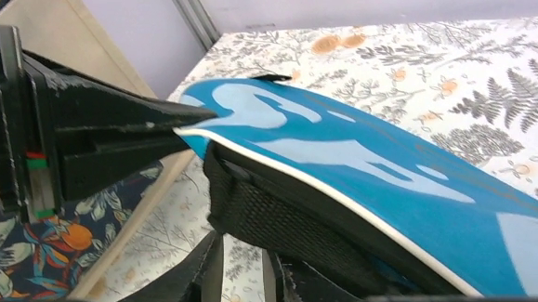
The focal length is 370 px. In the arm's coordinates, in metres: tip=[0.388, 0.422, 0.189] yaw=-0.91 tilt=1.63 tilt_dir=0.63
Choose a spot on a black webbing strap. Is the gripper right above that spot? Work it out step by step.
Black webbing strap: at (245, 210)
Spot straight below the gripper: (240, 240)
Gap right in the picture ~ 0.014 m
Gap up in the picture ~ -0.005 m, ignoring height (the point only appears above the landing spot because of the viewpoint)
Picture right, in the arm's axes = (cos(yaw), sin(yaw)) = (cos(-0.91), sin(-0.91)) = (0.614, -0.790)
Picture up, in the arm's axes = (-sin(yaw), cos(yaw)) = (0.790, 0.614)
Move = gap right * picture right + gap up * picture up = 0.014 * (0.614, -0.790) + (-0.005) * (0.790, 0.614) = (0.005, -0.014) m
New position = tip + move = (0.388, 0.422) + (0.005, -0.014) = (0.393, 0.408) m
Distance to move = sqrt(0.005**2 + (-0.014)**2) = 0.015 m
Lined up (within 0.02 m)? 0.015 < 0.02, so yes
